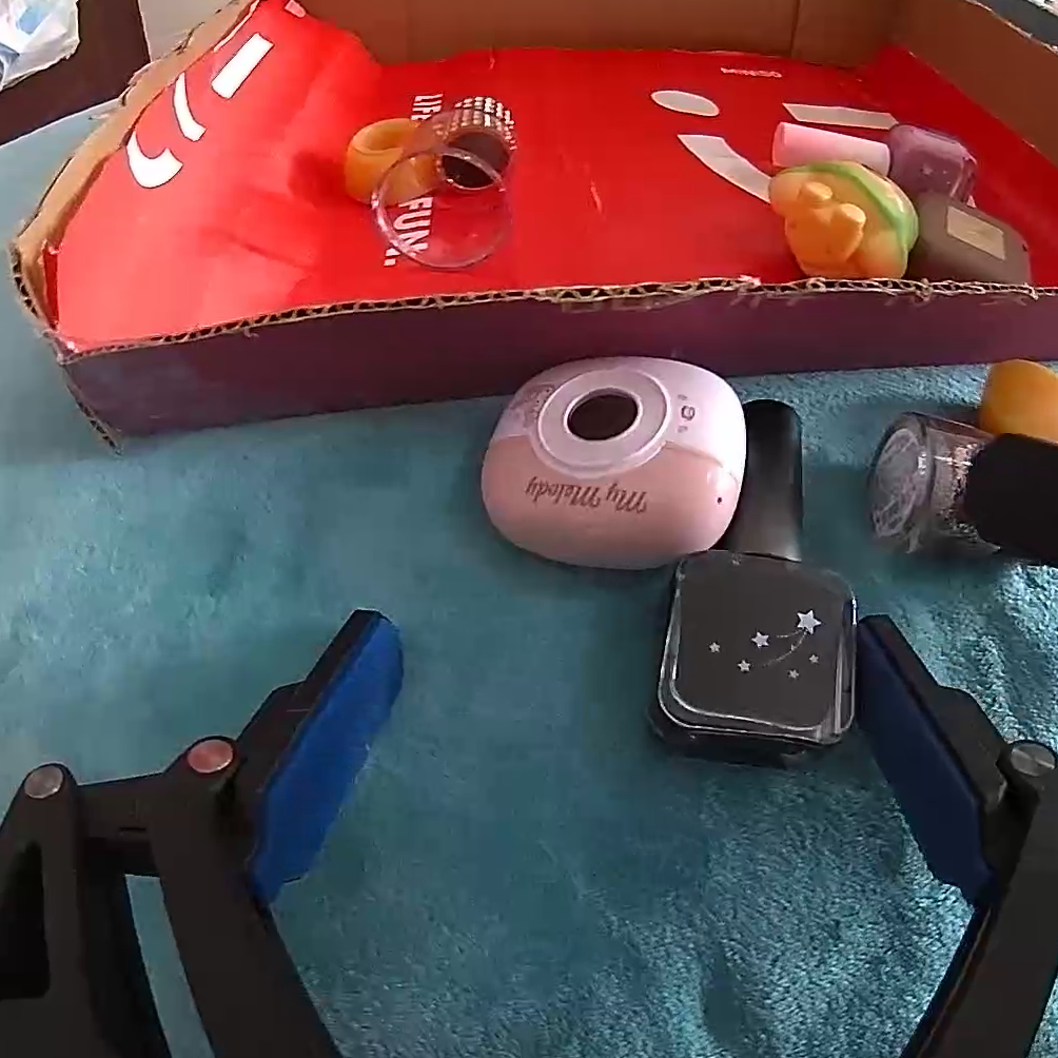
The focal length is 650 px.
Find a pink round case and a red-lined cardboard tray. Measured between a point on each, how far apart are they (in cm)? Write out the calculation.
Pink round case: pixel (613, 463), depth ≈ 11.6 cm
Red-lined cardboard tray: pixel (198, 268), depth ≈ 15.0 cm
Offset in the image plane ≈ 12.8 cm
Depth offset = 15.0 - 11.6 = 3.4 cm
Distance = √(offset in the image plane² + depth offset²) = √(12.8² + 3.4²) = 13.2 cm
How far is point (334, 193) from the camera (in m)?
0.200
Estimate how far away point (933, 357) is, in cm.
16.8
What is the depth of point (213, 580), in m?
0.119
